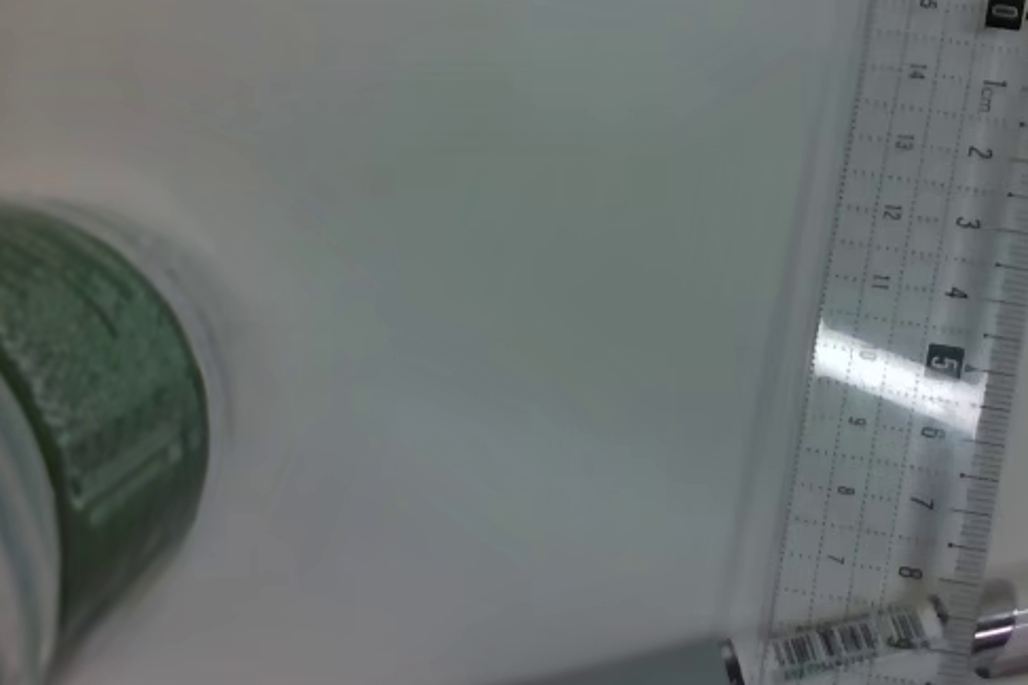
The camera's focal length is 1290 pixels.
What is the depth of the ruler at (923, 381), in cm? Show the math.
Real span ≈ 3.0 cm
Opposite edges: (810, 363), (1015, 397)
Span in pixels = √((1015 − 810)² + (397 − 363)²) = 208 px
Depth = focal length × real span / span in pixels = 1290 × 3.0 / 208 = 18.6 cm
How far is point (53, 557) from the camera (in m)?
0.111
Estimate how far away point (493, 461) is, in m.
0.191
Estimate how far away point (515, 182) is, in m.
0.189
